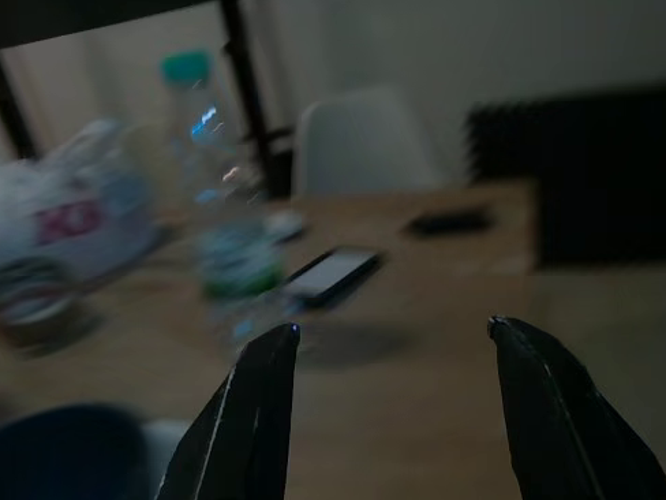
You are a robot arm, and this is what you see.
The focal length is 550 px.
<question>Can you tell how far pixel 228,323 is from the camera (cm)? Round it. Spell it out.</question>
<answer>Thirty-seven centimetres</answer>
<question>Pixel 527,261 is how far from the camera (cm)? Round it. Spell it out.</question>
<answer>Forty-seven centimetres</answer>
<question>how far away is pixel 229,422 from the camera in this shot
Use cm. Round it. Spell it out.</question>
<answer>Eight centimetres</answer>
